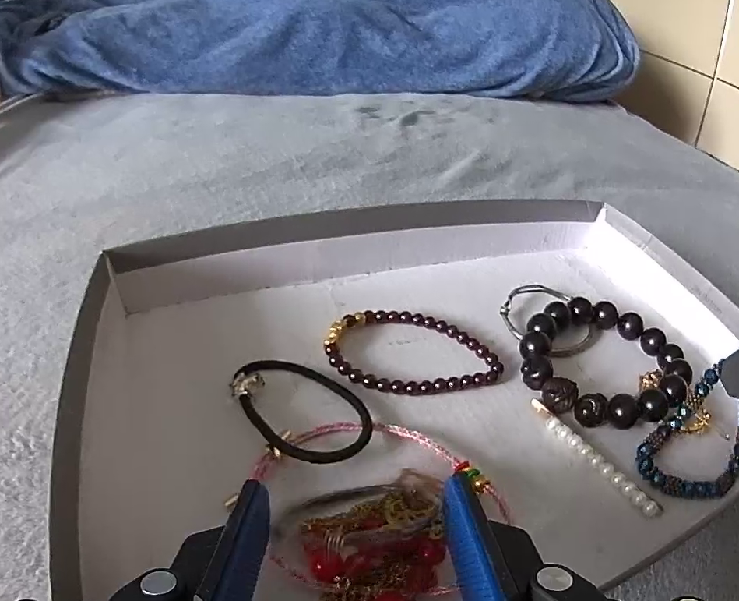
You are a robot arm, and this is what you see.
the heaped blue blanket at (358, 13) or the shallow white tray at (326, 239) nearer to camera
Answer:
Comparing the heaped blue blanket at (358, 13) with the shallow white tray at (326, 239), the nearer to the camera is the shallow white tray.
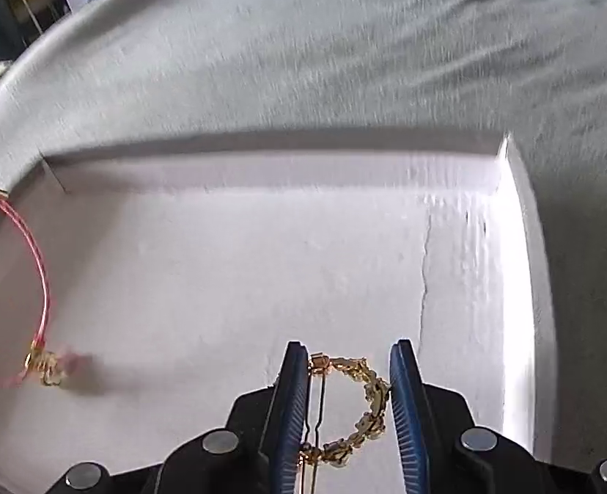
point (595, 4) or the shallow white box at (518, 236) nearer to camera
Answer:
Comparing point (595, 4) with the shallow white box at (518, 236), the nearer to the camera is the shallow white box at (518, 236).
